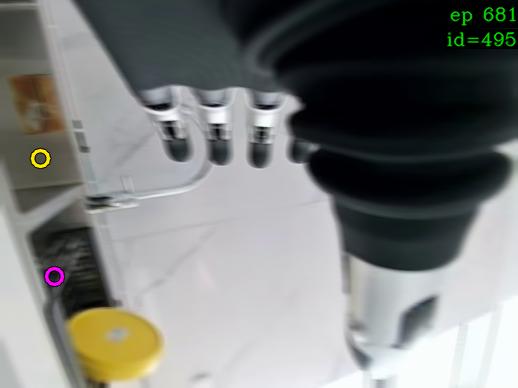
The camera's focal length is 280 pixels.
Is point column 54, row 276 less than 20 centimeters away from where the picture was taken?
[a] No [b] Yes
a
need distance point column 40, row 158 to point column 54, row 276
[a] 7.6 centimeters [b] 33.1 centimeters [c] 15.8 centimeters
b
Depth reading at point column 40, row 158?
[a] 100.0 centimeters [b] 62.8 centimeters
b
